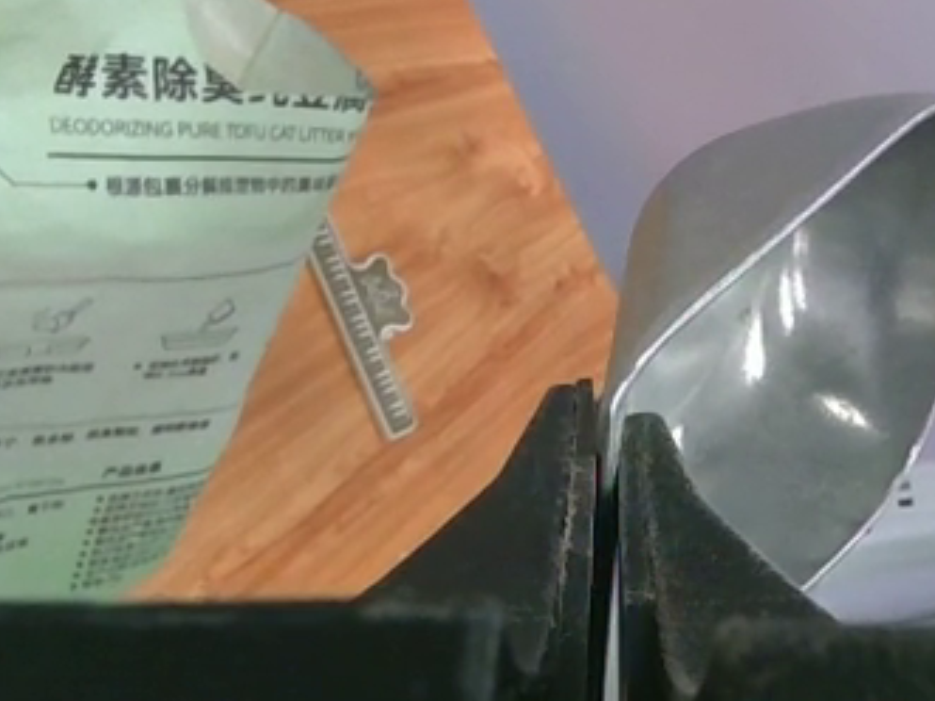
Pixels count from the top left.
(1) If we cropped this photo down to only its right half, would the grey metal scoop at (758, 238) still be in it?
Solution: yes
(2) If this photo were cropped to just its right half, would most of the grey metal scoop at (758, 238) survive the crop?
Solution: yes
